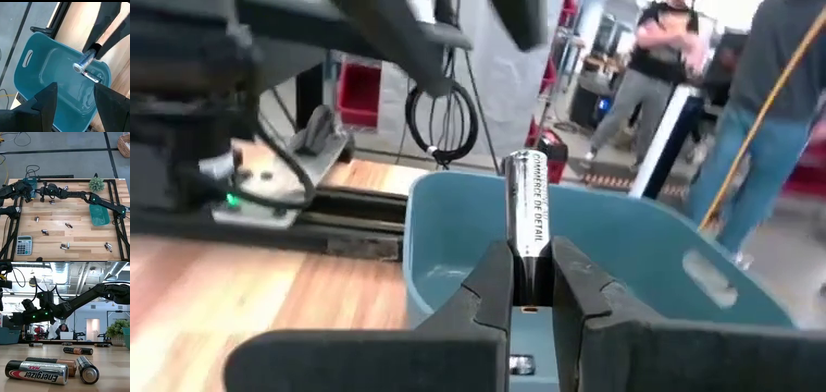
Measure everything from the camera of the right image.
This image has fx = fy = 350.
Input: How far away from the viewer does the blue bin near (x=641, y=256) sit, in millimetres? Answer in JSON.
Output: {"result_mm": 283}
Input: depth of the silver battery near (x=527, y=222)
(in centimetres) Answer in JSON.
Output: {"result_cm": 10.7}
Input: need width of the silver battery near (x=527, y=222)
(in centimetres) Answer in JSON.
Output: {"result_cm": 1.3}
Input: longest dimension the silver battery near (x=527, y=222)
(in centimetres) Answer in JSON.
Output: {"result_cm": 4.9}
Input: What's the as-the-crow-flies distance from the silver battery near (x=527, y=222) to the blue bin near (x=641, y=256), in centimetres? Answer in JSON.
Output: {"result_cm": 21.3}
